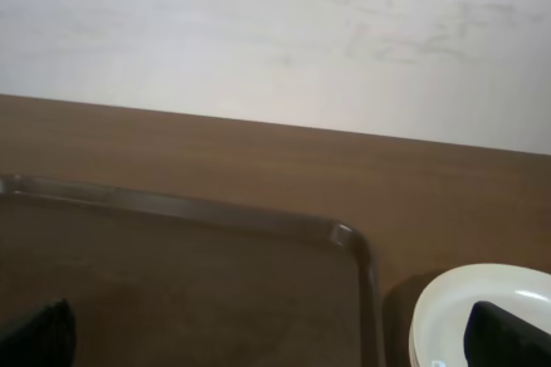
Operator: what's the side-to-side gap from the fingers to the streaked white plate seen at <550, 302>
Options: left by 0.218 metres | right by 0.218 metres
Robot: right by 0.218 metres
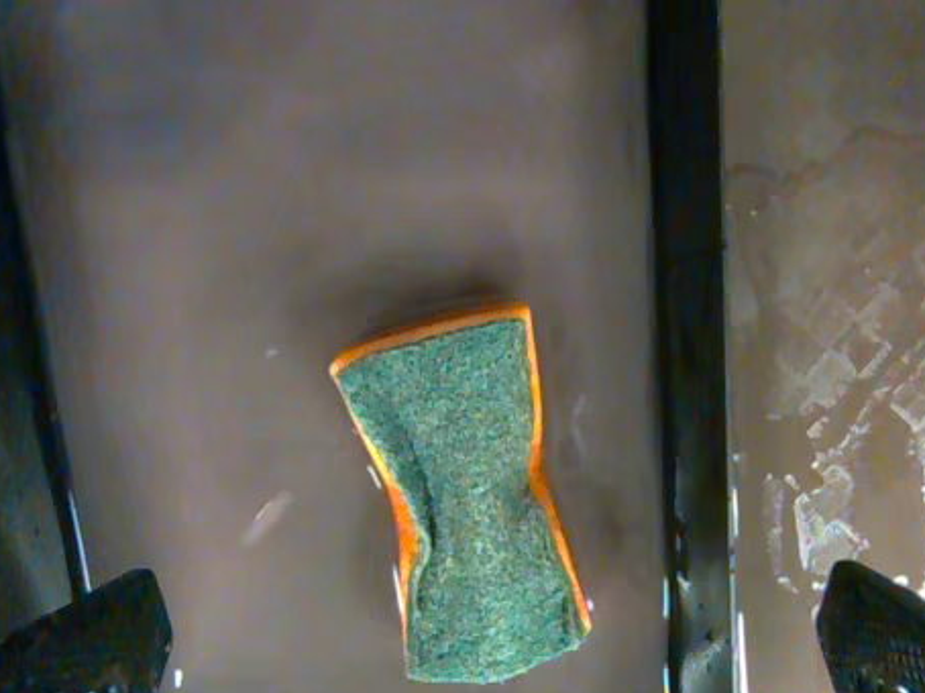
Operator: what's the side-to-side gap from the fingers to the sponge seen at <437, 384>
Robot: Left by 0.015 metres
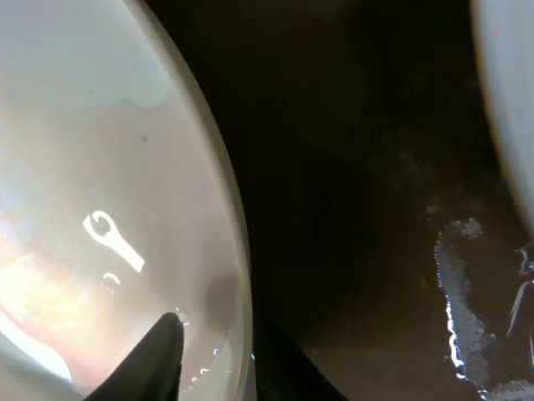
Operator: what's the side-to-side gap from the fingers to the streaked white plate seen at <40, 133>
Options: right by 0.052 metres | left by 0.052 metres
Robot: left by 0.052 metres
